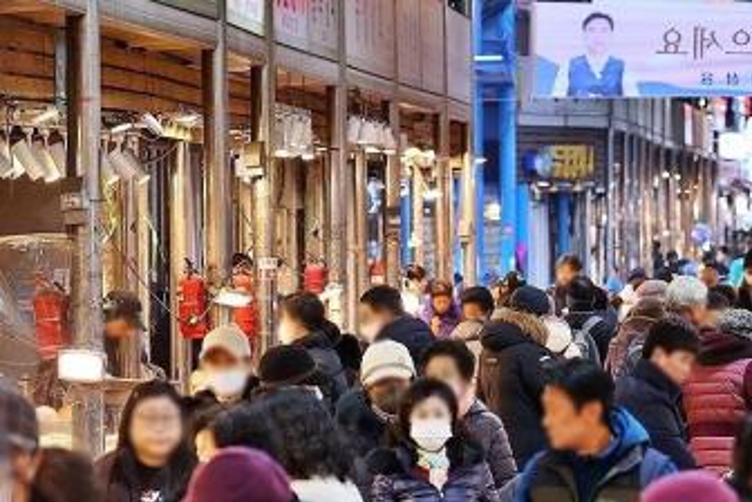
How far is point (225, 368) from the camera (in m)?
11.062
